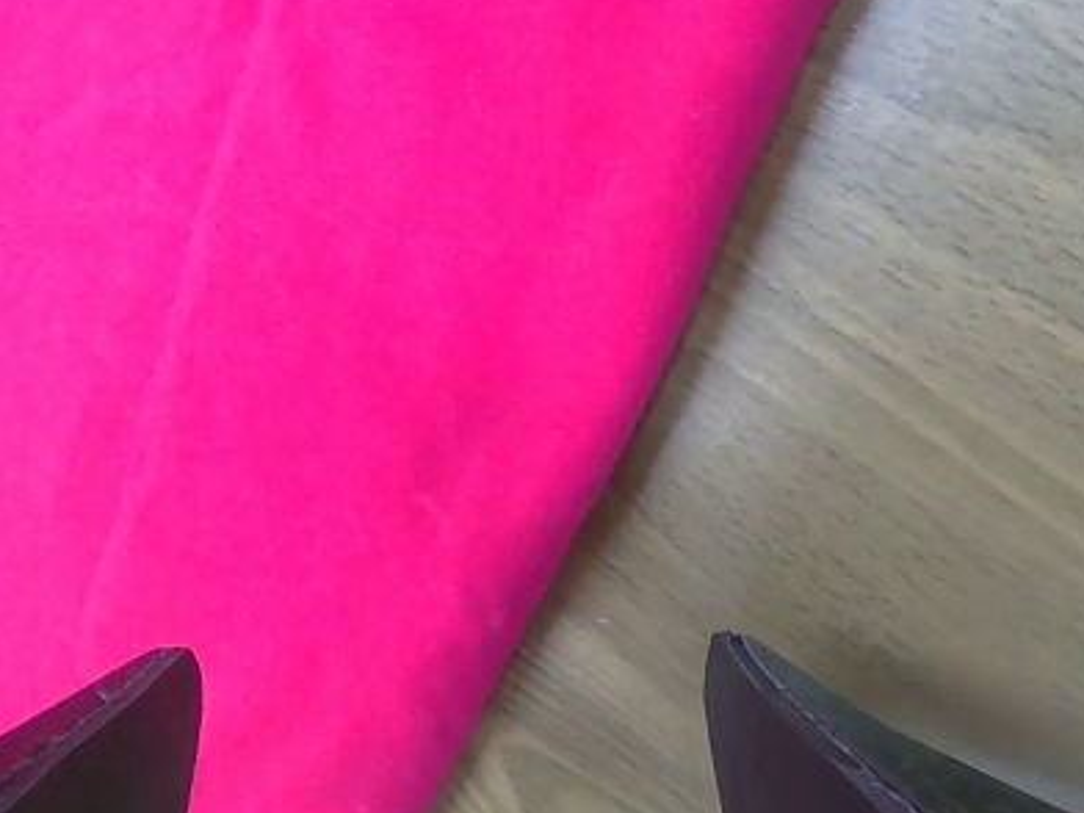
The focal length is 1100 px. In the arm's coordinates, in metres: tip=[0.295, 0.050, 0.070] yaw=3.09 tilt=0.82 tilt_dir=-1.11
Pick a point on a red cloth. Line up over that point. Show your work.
Red cloth: at (178, 247)
Where the gripper would land: (576, 590)
Offset right in the picture ≈ -0.080 m
Offset up in the picture ≈ 0.060 m
Picture right, in the arm's axes = (cos(yaw), sin(yaw)) = (cos(3.09), sin(3.09)) = (-0.999, 0.052)
Picture up, in the arm's axes = (-sin(yaw), cos(yaw)) = (-0.052, -0.999)
Move = offset right × picture right + offset up × picture up = -0.080 × (-0.999, 0.052) + 0.060 × (-0.052, -0.999) = (0.077, -0.064) m
New position = tip + move = (0.295, 0.050) + (0.077, -0.064) = (0.372, -0.014) m
Length of the move = √(0.077² + (-0.064)²) = 0.100 m
Lined up before the move (within 0.02 m)? 0.100 ≥ 0.02, so no
